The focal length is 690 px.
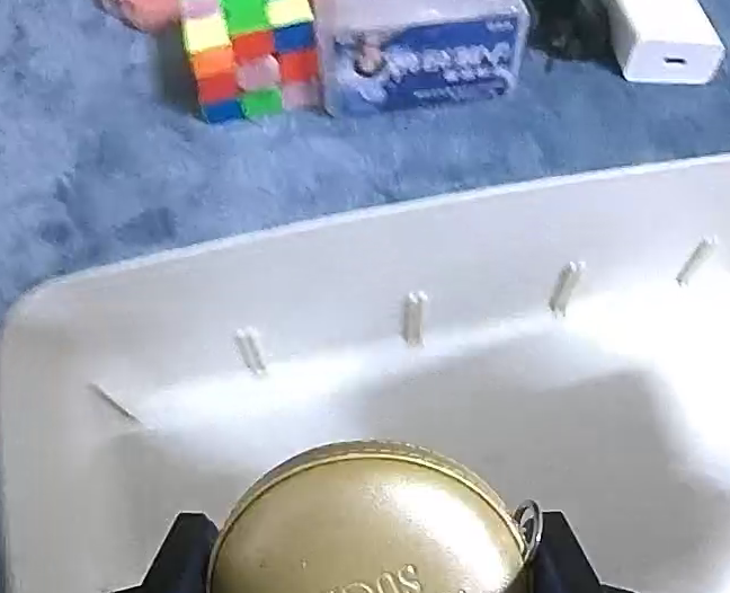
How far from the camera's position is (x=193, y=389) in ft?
0.824

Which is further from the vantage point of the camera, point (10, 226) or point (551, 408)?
point (10, 226)

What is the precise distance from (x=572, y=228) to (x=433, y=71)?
112 mm

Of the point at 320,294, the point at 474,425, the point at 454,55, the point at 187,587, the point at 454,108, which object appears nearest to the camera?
the point at 187,587

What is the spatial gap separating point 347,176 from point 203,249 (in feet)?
0.411

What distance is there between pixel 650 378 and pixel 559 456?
0.050m

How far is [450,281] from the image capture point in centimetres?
22.9

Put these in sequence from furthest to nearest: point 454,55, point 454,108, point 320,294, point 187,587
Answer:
point 454,108, point 454,55, point 320,294, point 187,587

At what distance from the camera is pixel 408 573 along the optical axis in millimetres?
88

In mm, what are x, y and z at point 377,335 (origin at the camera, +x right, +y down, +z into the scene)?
(5, 14, 254)

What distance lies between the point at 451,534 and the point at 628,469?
173mm

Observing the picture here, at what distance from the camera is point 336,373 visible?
256 millimetres

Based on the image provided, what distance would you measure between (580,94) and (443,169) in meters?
0.086

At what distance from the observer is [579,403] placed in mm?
250

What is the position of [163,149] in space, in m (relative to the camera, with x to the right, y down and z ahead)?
(-0.093, -0.069, 0.307)

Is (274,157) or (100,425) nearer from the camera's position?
(100,425)

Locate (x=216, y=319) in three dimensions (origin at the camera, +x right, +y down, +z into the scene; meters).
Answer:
(-0.047, 0.007, 0.217)

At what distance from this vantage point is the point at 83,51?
1.115 feet

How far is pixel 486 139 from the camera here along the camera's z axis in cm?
30.5

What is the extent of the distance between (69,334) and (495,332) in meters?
0.154

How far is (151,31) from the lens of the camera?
0.342m

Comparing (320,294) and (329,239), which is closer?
(329,239)

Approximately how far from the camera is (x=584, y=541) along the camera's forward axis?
22.7cm
